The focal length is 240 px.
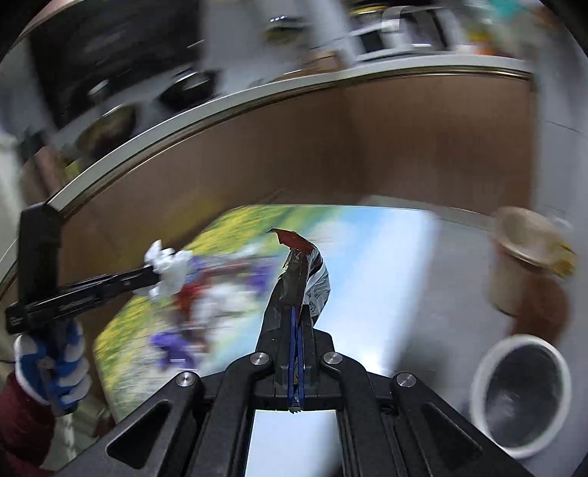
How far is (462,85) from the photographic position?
586 millimetres

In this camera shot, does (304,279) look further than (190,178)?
No

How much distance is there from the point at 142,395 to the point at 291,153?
2.937ft

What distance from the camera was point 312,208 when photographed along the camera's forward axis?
1.790ft

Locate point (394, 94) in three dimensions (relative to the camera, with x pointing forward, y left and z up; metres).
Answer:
(0.841, -0.444, 0.655)

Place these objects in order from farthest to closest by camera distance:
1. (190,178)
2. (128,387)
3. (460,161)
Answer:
(460,161) → (190,178) → (128,387)

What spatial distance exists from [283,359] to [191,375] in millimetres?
33

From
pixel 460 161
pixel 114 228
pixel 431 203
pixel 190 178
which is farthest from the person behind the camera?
pixel 431 203

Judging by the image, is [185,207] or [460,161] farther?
[460,161]

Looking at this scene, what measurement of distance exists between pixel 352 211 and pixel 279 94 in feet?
2.00

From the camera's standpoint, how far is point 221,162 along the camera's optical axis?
0.71m

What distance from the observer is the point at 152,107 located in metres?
0.92

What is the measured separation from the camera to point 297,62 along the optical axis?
141.6cm

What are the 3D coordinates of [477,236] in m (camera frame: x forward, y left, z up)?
(0.858, -0.864, 0.021)

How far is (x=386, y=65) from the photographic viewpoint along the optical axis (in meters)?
0.76

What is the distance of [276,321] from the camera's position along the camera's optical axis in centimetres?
10.1

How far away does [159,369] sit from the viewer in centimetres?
28.7

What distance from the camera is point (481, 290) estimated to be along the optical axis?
2.137 ft

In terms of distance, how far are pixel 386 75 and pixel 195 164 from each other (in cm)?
88.2

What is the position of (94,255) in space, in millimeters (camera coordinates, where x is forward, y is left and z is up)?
(486, 565, -39)

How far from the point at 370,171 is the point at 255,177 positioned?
71.1 centimetres

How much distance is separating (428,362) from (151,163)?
1.00 meters

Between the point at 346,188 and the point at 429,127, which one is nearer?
the point at 429,127
